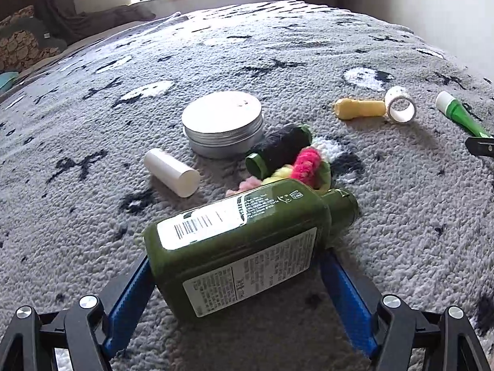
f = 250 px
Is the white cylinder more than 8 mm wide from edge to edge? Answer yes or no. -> Yes
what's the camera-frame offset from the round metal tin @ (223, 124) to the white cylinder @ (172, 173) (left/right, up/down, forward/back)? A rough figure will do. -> 33 mm to the left / 38 mm down / 24 mm back
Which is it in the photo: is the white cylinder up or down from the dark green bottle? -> Up
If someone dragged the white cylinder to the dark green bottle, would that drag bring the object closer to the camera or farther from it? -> Closer
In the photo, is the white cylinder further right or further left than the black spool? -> Left
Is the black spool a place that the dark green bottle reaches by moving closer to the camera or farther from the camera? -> Farther
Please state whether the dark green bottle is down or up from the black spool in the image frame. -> Down
